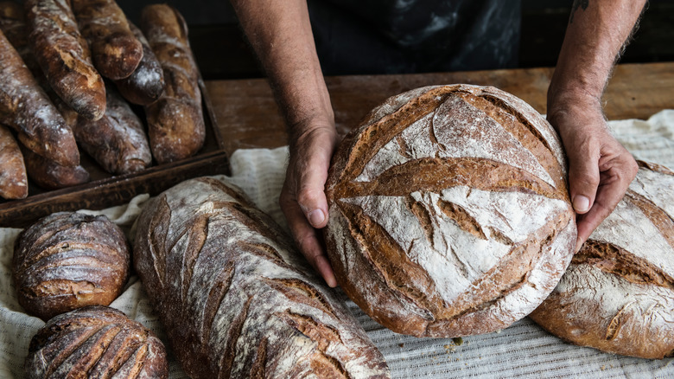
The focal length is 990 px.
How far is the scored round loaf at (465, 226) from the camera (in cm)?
99.9
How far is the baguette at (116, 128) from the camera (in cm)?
122.8
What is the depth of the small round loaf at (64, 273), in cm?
108.3
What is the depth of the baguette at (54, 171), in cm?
120.1
